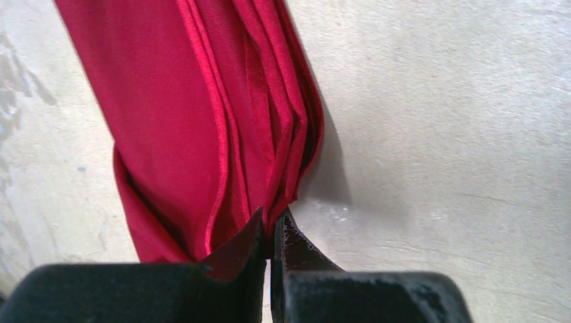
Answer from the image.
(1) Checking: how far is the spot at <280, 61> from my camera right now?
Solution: The camera is separated from the spot at <280, 61> by 0.133 meters.
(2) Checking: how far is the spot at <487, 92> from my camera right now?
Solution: The camera is separated from the spot at <487, 92> by 0.113 meters.
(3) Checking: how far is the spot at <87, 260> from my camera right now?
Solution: The camera is separated from the spot at <87, 260> by 0.279 meters.
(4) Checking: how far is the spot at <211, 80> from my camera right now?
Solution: The camera is separated from the spot at <211, 80> by 0.149 meters.
